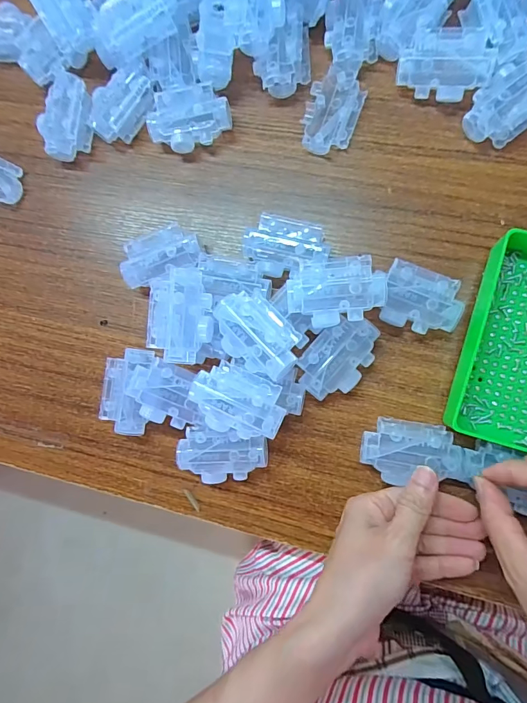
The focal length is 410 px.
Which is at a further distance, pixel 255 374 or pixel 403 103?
pixel 403 103

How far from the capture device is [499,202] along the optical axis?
32.5 centimetres

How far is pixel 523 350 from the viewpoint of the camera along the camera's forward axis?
0.990ft

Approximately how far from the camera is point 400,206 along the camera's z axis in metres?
0.333

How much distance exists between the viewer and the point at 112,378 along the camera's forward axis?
1.079 ft

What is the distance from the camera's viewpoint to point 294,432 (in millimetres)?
335

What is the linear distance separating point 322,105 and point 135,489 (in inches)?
14.17

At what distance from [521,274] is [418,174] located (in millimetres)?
113

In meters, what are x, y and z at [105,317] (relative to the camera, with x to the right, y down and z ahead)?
(-0.141, -0.031, 0.363)

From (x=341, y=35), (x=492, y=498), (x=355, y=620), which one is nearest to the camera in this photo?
(x=355, y=620)

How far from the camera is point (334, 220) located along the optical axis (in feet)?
1.111

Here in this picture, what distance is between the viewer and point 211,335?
31.0cm

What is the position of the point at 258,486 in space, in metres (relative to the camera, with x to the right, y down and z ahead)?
(-0.004, 0.111, 0.335)

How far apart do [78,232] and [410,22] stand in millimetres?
323

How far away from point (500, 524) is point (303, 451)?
14.2 cm

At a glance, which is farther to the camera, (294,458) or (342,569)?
(294,458)

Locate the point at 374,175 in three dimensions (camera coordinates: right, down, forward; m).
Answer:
(0.092, -0.146, 0.339)

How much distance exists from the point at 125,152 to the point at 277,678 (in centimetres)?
41.7

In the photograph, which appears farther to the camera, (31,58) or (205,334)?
(31,58)

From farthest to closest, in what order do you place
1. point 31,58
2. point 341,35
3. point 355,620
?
point 31,58, point 341,35, point 355,620

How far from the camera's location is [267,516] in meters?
0.331

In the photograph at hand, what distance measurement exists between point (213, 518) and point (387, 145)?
1.122ft

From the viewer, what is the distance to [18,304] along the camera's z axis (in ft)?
1.226
